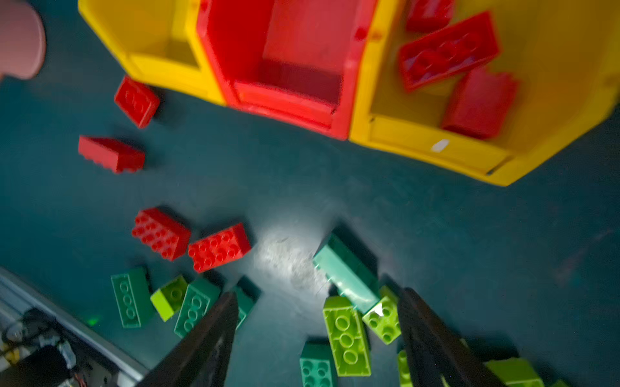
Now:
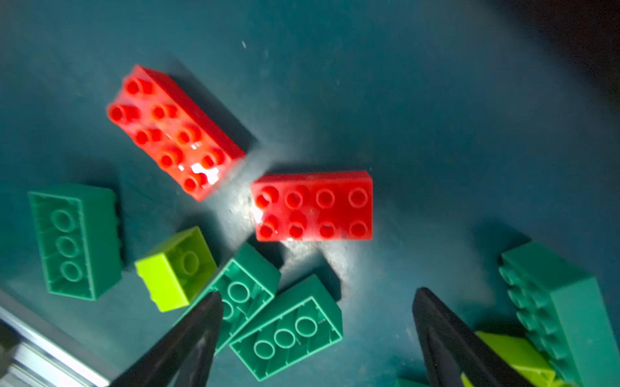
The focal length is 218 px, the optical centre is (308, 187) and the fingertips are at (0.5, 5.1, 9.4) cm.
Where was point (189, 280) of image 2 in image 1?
[176, 302]
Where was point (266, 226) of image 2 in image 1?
[196, 263]
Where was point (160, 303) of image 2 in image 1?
[162, 317]
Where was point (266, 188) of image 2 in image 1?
[193, 245]
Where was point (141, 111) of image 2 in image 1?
[142, 228]
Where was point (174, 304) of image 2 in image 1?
[168, 315]
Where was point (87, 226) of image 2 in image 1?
[132, 286]
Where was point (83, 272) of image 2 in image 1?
[134, 312]
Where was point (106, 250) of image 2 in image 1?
[144, 299]
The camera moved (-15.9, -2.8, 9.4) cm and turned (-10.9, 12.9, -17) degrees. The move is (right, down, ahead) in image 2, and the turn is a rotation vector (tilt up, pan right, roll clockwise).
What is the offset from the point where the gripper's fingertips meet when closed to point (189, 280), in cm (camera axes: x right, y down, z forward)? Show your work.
Same point in image 1: (176, 302)
Lens distortion: small
With the camera's turn undone = (176, 302) rotated by (10.9, -12.9, 17) degrees = (83, 215)
Parallax in x = 83 - 189 = -106 px
Pixels from centre = 83 - 308 = -225 px
Depth = (focal length * move right - pixels from centre * move ahead) / parallax = (218 * (-15.9) - (-225) * 9.4) / (-106) = (-3466.2 - (-2115)) / (-106) = -1351.2 / (-106) = 12.7 cm
Right of the camera: about -6.9 cm
Down from the camera: about 5.1 cm
From the fingertips = (right, down, depth) - fingertips = (-6.9, 5.1, 12.7) - (0.5, 5.1, 9.4) = (-7.4, 0.0, 3.3) cm
Between the fingers? no
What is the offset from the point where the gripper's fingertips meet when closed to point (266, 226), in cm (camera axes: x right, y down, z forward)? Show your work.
Same point in image 1: (196, 263)
Lens distortion: small
With the camera's turn undone = (196, 263) rotated by (10.9, -12.9, 17) degrees = (116, 180)
Parallax in x = 116 - 266 = -150 px
Pixels from centre = 116 - 308 = -192 px
Depth = (focal length * move right - pixels from centre * move ahead) / parallax = (218 * (-15.9) - (-192) * 9.4) / (-150) = (-3466.2 - (-1804.8)) / (-150) = -1661.4 / (-150) = 11.1 cm
Right of the camera = (x - centre x) * depth / focal length = (266 - 308) * 11.1 / 218 = -2.1 cm
Down from the camera = (y - centre y) * depth / focal length = (226 - 187) * 11.1 / 218 = 2.0 cm
From the fingertips = (right, down, depth) - fingertips = (-2.1, 2.0, 11.1) - (0.5, 5.1, 9.4) = (-2.6, -3.1, 1.7) cm
Between the fingers? no
